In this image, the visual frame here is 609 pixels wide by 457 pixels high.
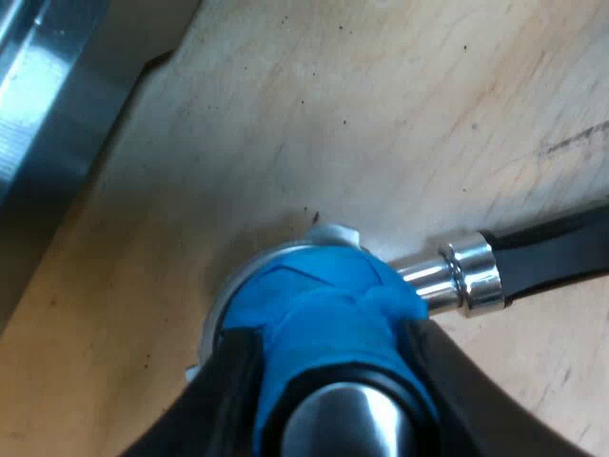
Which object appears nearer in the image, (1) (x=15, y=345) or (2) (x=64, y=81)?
(2) (x=64, y=81)

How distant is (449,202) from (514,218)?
23 mm

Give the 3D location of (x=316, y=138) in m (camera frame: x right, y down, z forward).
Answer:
(0.001, -0.035, 0.193)

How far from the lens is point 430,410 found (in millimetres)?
84

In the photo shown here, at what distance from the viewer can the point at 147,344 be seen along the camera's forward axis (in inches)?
7.39

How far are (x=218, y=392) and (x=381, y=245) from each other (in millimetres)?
114

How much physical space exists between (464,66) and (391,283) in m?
0.104

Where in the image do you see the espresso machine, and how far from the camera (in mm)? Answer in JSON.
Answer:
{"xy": [38, 105], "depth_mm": 134}

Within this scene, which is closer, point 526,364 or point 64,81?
point 64,81

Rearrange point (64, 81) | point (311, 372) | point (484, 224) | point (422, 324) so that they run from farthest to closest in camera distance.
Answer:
1. point (484, 224)
2. point (64, 81)
3. point (422, 324)
4. point (311, 372)

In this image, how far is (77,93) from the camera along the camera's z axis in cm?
14.2

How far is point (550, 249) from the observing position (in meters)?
0.175

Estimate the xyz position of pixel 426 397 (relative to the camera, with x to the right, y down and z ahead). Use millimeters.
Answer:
(17, 23, 86)

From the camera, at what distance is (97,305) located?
0.611 ft

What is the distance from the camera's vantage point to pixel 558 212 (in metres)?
0.201

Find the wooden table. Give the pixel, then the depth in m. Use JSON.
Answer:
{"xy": [333, 114], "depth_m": 0.193}

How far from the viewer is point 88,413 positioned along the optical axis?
0.609 ft

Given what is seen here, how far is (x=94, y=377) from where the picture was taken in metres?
0.186

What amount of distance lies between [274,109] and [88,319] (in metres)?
0.091
